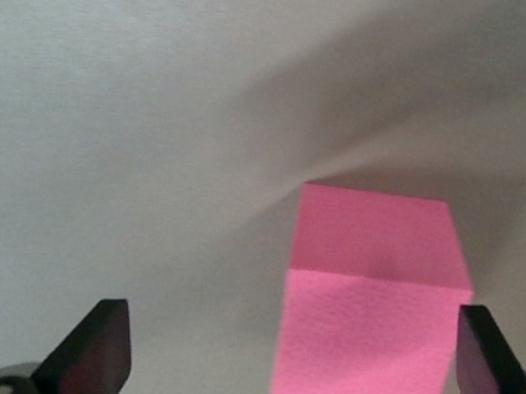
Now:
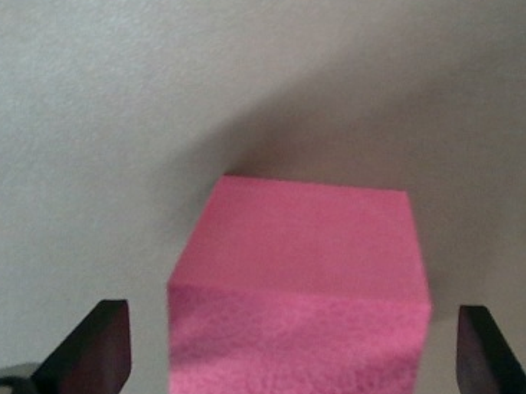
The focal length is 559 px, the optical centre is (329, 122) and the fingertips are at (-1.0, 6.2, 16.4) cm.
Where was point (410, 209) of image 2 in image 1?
[450, 214]
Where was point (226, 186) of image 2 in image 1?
[307, 192]
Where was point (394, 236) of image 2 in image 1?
[440, 238]
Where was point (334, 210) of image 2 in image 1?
[391, 215]
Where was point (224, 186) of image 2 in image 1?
[306, 192]
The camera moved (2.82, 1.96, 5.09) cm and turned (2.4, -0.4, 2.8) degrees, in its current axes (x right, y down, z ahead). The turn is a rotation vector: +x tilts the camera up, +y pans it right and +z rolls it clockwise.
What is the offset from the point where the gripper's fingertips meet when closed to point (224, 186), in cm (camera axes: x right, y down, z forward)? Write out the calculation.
Same point in image 1: (306, 192)
Lens distortion: small
With the camera's turn undone = (306, 192) rotated by (-2.4, 0.4, -2.8) degrees = (314, 217)
Parallax in x = 314 − 224 = 90 px
Pixels from centre = 314 − 329 = -15 px
Depth = (focal length × move right − pixels from centre × move ahead) ÷ parallax = (559 × 2.82 − (-15) × 5.09) ÷ 90 = (1576.38 − (-76.35)) ÷ 90 = 1652.73 ÷ 90 = 18.4 cm
Right of the camera = (x − centre x) × depth ÷ focal length = (224 − 329) × 18.4 ÷ 559 = -3.5 cm
Down from the camera = (y − centre y) × depth ÷ focal length = (186 − 122) × 18.4 ÷ 559 = 2.1 cm
From the fingertips = (right, down, depth) − fingertips = (-3.5, 2.1, 18.4) − (-1.0, 6.2, 16.4) = (-2.5, -4.1, 2.0) cm
Between the fingers? no
